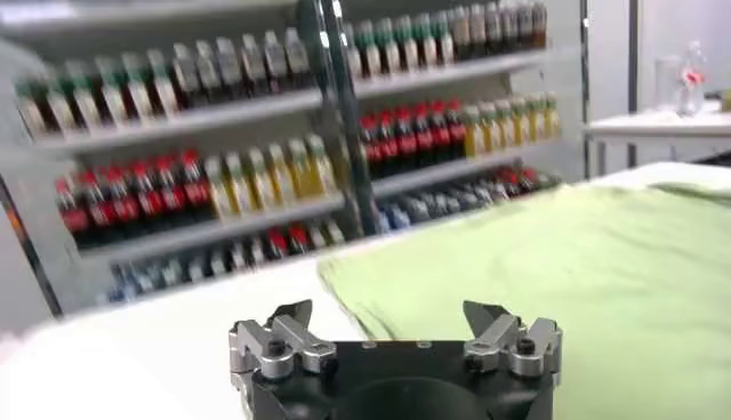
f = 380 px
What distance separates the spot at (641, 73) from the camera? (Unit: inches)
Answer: 94.6 inches
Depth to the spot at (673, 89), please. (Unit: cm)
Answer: 121.4 centimetres
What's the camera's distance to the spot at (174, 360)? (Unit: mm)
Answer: 339 millimetres
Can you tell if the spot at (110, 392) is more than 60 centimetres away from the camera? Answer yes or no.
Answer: no
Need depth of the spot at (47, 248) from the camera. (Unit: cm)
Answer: 119.3 centimetres
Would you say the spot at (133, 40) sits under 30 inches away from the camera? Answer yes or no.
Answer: no
